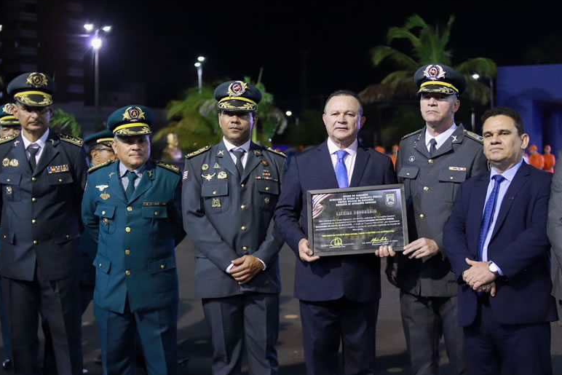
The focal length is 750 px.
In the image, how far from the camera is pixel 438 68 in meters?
5.11

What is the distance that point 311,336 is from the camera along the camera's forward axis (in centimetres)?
504

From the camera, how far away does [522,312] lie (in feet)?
14.2

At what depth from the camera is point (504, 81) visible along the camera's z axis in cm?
3251

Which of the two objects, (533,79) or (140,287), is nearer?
(140,287)

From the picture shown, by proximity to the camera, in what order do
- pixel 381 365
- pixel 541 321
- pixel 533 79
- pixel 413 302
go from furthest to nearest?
pixel 533 79, pixel 381 365, pixel 413 302, pixel 541 321

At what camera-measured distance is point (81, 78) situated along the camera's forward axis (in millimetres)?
80039

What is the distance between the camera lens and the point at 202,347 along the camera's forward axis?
8091 mm

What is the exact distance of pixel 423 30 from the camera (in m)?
33.6

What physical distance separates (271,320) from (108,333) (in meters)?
1.17

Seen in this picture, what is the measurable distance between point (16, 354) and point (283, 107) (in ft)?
239

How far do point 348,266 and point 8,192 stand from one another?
107 inches

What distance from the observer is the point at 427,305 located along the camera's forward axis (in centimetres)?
507

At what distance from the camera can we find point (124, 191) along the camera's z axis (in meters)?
5.47

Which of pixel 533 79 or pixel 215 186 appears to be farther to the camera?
pixel 533 79

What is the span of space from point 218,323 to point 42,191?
1699 millimetres

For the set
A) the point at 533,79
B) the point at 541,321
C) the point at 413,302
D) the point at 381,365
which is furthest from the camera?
the point at 533,79

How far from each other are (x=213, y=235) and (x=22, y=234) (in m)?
1.49

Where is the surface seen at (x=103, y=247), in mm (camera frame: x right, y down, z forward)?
(-1302, 439, 5568)

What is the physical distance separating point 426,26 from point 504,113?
1173 inches

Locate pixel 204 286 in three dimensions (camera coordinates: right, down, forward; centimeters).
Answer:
(-55, 71, 540)

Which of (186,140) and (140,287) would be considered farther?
(186,140)

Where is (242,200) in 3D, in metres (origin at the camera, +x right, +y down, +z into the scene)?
(-0.28, 0.10, 5.45)
